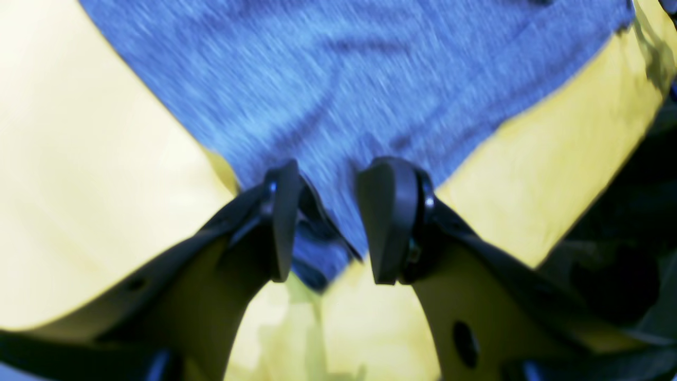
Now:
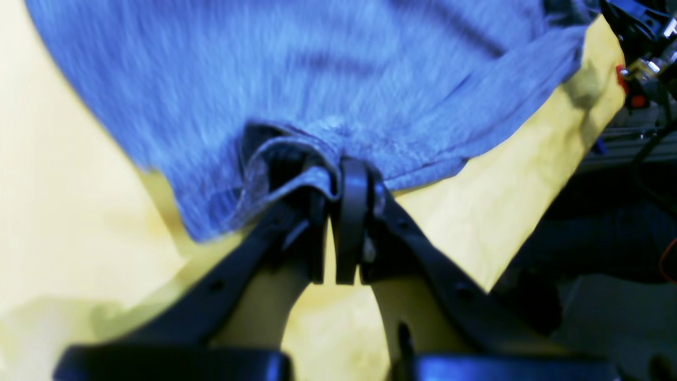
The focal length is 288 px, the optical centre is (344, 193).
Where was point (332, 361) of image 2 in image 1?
[374, 314]
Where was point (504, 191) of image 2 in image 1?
[564, 144]
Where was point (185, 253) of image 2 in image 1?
hidden
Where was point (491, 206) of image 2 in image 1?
[546, 161]
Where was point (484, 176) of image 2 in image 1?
[535, 129]
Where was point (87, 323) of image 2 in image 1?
hidden
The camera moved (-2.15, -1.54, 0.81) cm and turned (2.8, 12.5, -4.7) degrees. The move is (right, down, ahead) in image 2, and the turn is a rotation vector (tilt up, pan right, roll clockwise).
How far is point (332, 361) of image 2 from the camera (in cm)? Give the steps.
In image 1: (374, 314)
Lens distortion: small
With the camera's turn undone = (374, 314) rotated by (-2.8, -12.5, 4.7) degrees = (300, 331)
Shift in x = 300 - 332 = -32 px
Pixels from centre = 300 - 344 = -44 px
Depth = (focal length * move right - pixels from centre * move ahead) / shift = (288 * (-2.15) - (-44) * 0.81) / (-32) = (-619.2 - (-35.64)) / (-32) = -583.56 / (-32) = 18.2 cm
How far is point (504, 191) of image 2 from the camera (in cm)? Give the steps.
In image 1: (564, 144)
Lens distortion: small
With the camera's turn undone = (564, 144) rotated by (-2.8, -12.5, 4.7) degrees = (479, 177)
Shift in x = 479 - 504 = -25 px
Pixels from centre = 479 - 344 = 135 px
Depth = (focal length * move right - pixels from centre * move ahead) / shift = (288 * (-2.15) - 135 * 0.81) / (-25) = (-619.2 - 109.35) / (-25) = -728.55 / (-25) = 29.1 cm
